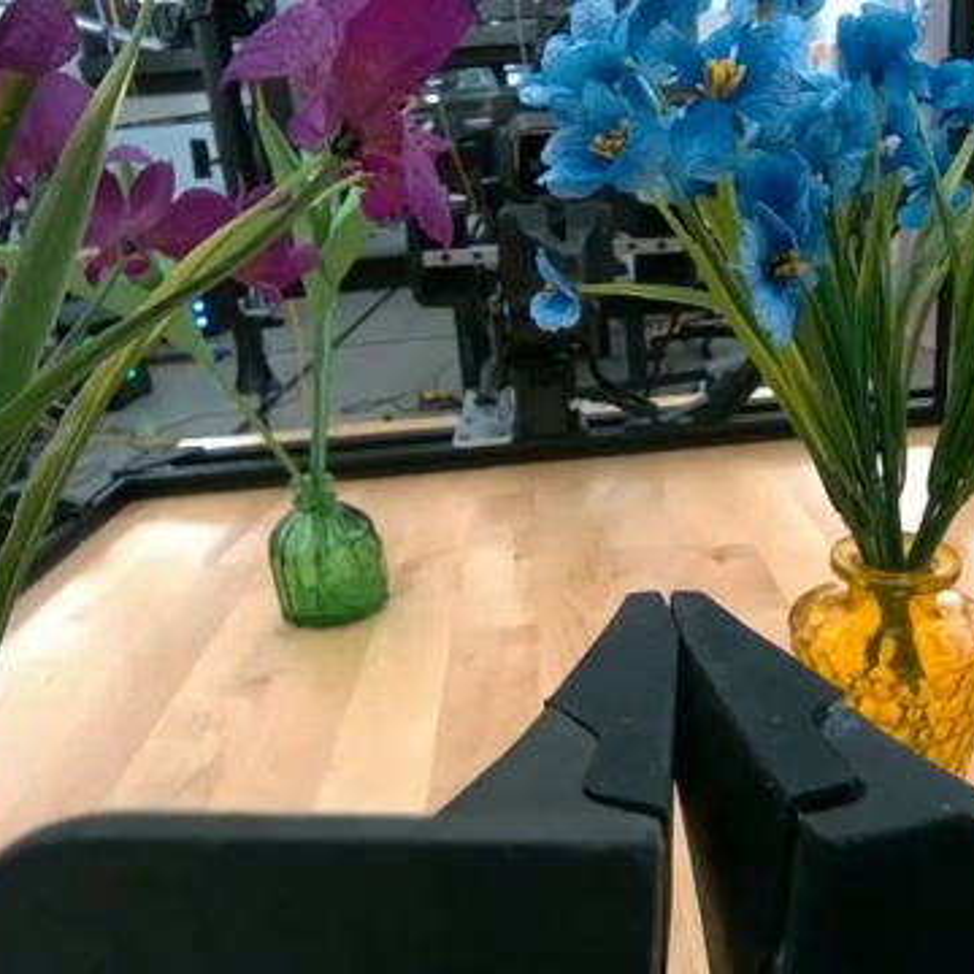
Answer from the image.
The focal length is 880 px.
1. When the green vase at (x=326, y=545) is the comparison point, does the yellow vase at (x=891, y=634) sit farther from the camera or closer to it?
a: farther
b: closer
b
2. Does the green vase at (x=326, y=545) measure less than 37 mm in width?
a: Yes
b: No
b
3. Could you check if the yellow vase at (x=891, y=634) is to the left or right of the green vase at (x=326, y=545) in this image?
a: left
b: right
b
